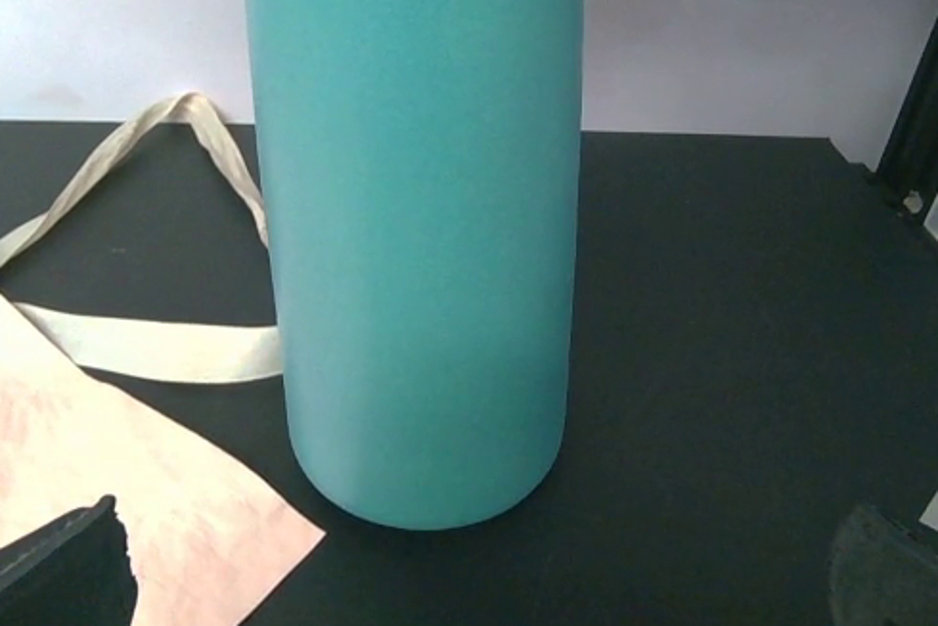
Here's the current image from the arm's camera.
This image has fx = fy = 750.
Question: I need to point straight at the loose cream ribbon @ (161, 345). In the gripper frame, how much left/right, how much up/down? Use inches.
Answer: left 5 inches, then down 3 inches

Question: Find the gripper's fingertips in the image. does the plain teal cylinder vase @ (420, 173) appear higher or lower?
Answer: higher

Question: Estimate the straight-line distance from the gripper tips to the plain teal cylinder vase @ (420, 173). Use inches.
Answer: 4 inches

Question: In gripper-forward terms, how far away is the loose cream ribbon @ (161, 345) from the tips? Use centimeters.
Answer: 19 centimeters

